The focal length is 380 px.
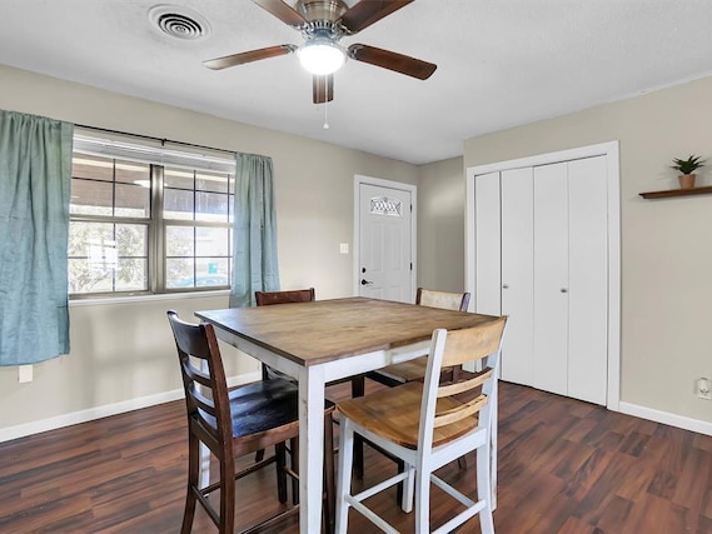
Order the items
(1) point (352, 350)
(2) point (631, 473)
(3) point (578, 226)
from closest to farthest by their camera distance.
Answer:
1. (1) point (352, 350)
2. (2) point (631, 473)
3. (3) point (578, 226)

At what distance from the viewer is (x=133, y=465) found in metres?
2.14

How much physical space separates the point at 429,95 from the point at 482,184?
45.1 inches

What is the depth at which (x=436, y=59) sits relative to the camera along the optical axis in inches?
89.0

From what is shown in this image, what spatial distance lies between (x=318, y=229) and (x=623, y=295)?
8.98ft

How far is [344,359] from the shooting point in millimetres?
1210

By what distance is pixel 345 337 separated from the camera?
139 centimetres

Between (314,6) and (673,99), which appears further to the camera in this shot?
(673,99)

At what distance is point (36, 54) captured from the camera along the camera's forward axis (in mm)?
2276

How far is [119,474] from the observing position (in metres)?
2.05

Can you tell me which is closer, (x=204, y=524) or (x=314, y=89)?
(x=204, y=524)

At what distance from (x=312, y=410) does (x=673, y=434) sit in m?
2.65

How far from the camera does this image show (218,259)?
3396mm

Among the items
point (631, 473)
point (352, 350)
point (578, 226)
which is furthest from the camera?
point (578, 226)

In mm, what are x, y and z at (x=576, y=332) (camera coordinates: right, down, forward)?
(1788, 527, 3014)

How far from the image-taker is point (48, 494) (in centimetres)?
190

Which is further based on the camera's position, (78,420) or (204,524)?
(78,420)

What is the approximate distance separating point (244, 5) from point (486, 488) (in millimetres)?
2338

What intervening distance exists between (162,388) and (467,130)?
3469 millimetres

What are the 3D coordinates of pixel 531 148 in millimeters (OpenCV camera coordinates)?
(1539, -1043, 3271)

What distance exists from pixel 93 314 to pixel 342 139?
2674 mm

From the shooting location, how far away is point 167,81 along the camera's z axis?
8.58ft

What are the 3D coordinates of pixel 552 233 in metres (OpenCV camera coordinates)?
(1.66, -0.28, 3.13)
